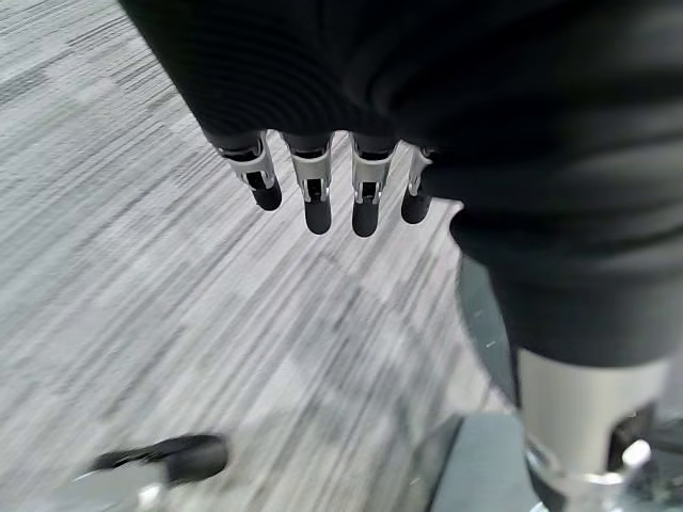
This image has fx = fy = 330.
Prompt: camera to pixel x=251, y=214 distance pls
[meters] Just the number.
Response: 0.649

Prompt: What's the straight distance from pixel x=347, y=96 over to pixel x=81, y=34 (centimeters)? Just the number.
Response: 83.8

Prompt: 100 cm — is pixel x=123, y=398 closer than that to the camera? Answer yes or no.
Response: Yes

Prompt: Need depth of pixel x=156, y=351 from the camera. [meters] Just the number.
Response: 0.531

